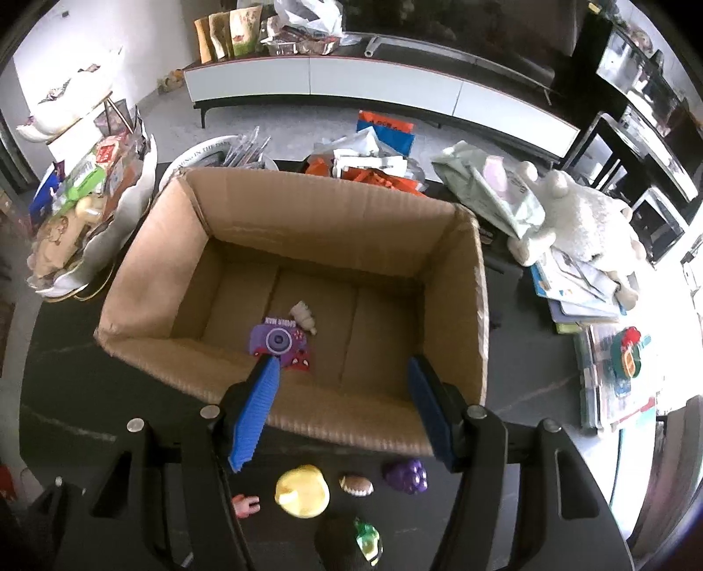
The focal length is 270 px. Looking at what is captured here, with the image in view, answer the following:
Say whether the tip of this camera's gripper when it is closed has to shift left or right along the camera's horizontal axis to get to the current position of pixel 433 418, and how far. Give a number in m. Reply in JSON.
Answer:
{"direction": "right", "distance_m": 0.028}

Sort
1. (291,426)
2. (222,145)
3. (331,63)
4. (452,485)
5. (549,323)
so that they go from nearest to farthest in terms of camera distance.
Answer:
1. (291,426)
2. (452,485)
3. (549,323)
4. (222,145)
5. (331,63)

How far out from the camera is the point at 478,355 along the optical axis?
128 millimetres

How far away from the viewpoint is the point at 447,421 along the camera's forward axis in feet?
0.230

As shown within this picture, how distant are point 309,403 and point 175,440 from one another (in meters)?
0.085

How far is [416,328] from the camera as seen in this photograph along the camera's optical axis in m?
0.271

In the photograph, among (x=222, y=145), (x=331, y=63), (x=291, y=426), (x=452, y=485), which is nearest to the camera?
(x=291, y=426)

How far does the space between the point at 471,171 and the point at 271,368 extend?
0.287m

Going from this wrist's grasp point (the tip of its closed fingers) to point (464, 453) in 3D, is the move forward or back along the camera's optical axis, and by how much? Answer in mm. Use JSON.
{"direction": "back", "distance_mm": 69}

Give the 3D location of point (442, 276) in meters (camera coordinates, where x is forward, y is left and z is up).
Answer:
(0.194, -0.073, 0.007)

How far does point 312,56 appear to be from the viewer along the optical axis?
2.657 ft

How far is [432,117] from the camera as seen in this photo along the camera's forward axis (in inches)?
39.41

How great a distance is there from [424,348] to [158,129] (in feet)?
6.563

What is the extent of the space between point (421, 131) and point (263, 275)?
1.273m

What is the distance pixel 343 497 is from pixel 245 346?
0.607 feet

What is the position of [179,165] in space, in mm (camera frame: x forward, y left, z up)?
(314, 245, 179)

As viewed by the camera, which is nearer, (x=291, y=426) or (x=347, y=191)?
(x=291, y=426)

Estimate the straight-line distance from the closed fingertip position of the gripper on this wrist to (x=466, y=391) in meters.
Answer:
0.069

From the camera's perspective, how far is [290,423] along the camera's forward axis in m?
0.109

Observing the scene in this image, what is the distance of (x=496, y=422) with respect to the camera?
6.4 centimetres

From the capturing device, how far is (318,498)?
0.538 ft

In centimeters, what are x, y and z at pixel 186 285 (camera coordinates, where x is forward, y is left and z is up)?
(21.1, 14.1, 0.1)

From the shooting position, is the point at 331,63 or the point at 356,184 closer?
the point at 356,184

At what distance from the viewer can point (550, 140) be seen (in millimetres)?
873

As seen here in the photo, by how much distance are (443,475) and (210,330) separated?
0.962ft

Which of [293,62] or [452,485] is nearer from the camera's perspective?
[452,485]

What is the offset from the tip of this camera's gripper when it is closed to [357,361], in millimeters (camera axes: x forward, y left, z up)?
(128, -12, -37)
